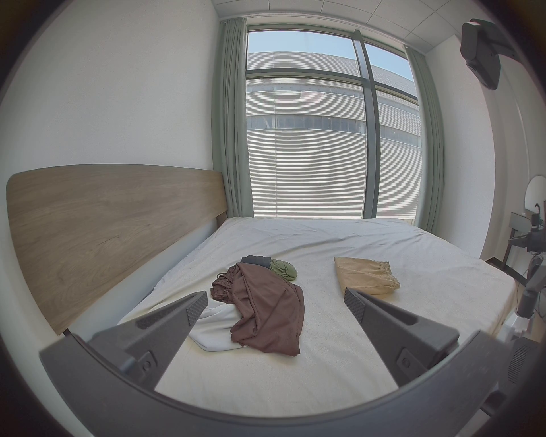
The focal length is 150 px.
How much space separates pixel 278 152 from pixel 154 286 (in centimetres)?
149.5

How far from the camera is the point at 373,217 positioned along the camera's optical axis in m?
1.491

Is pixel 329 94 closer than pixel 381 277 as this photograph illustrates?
No

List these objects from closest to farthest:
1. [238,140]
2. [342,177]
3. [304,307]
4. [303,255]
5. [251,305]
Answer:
[251,305] < [304,307] < [303,255] < [238,140] < [342,177]

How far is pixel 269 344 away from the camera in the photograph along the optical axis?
0.290 meters

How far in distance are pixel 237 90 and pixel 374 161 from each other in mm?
1599

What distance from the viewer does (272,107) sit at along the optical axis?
4.417ft

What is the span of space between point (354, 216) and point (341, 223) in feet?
1.530

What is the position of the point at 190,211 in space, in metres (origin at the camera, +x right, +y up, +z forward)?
(-0.507, 0.048, 0.843)

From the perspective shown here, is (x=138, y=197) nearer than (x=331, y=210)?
Yes

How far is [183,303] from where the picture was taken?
6.8 centimetres

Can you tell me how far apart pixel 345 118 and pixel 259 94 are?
988 mm

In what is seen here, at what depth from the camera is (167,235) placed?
622 millimetres

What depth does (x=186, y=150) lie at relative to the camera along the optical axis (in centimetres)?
86.7

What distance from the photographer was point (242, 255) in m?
0.751

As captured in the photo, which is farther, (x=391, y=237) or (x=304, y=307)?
(x=391, y=237)

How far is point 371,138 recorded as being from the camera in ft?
4.367

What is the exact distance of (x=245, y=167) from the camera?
4.456 ft

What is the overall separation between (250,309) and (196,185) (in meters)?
0.869

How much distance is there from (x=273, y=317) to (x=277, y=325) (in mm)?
26

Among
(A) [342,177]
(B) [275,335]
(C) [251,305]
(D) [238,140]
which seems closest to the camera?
(B) [275,335]

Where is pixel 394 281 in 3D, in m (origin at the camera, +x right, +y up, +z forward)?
(0.455, -0.234, 0.428)

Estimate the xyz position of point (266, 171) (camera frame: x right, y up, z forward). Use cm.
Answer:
(-6.7, 50.1, 150.3)
